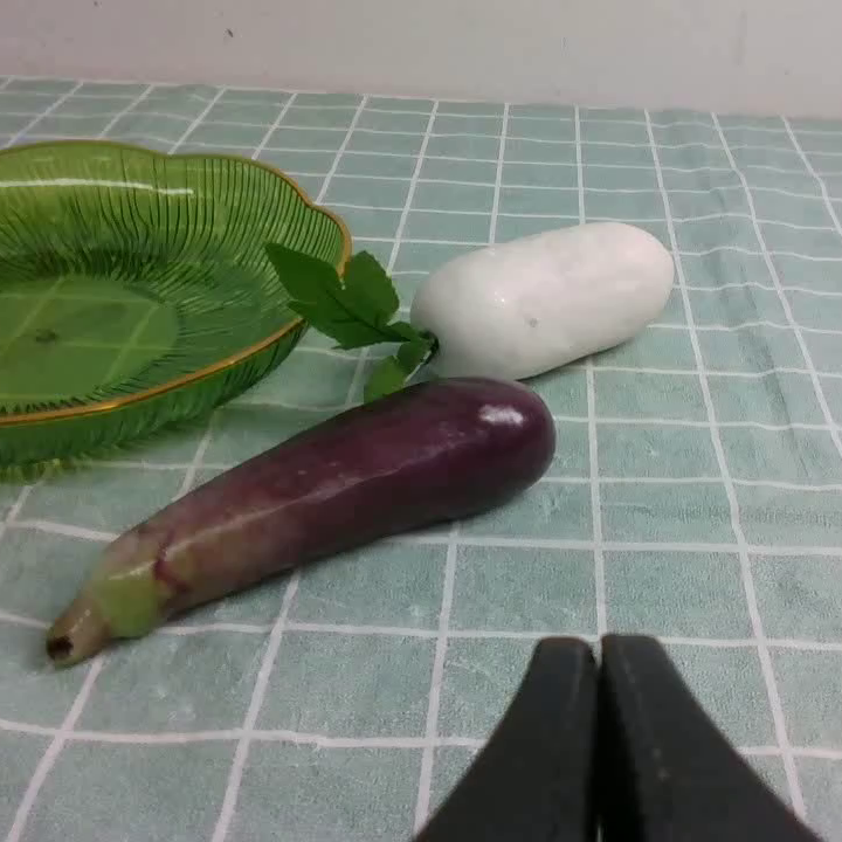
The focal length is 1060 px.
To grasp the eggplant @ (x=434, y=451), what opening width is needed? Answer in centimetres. roughly 3.7cm
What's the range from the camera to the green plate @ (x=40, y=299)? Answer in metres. roughly 0.468m
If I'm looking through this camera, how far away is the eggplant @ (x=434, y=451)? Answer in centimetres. roughly 33.4cm
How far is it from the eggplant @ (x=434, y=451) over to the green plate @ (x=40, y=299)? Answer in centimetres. roughly 24.0cm
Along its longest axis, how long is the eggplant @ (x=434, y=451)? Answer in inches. roughly 6.0in
